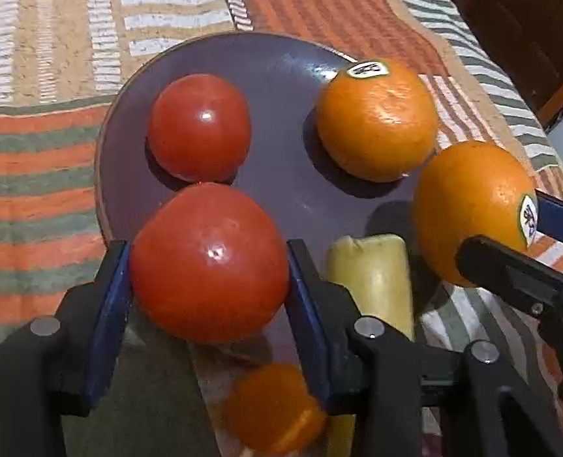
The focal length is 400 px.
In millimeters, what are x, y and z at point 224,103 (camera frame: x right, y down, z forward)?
(-24, -54, 165)

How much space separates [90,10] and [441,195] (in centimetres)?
23.3

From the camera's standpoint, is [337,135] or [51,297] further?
[337,135]

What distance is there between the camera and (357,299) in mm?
142

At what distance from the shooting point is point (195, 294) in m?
0.097

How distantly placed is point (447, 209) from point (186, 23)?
20.3cm

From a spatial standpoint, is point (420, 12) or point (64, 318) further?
point (420, 12)

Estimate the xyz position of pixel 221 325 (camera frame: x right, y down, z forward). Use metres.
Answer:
(-0.015, 0.026, 0.102)

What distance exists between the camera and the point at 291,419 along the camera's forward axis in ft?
0.422

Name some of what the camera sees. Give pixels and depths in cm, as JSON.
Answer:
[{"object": "pale green-yellow long fruit", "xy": [372, 283], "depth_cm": 14.3}, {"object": "dark purple plate", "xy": [273, 73], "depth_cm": 22.8}, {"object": "small orange fruit", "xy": [273, 407], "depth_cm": 13.0}, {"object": "striped patchwork cloth", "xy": [12, 21], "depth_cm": 17.9}, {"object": "red tomato", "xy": [208, 262], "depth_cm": 9.6}]

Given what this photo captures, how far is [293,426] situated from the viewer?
0.421ft

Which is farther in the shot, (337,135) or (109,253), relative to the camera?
(337,135)

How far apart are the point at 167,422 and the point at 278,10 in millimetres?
282

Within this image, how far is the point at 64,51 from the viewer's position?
19.2 cm

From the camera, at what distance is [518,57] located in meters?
1.619

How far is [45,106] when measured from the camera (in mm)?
178

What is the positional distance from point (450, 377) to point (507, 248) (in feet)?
0.245

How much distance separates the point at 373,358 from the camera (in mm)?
77
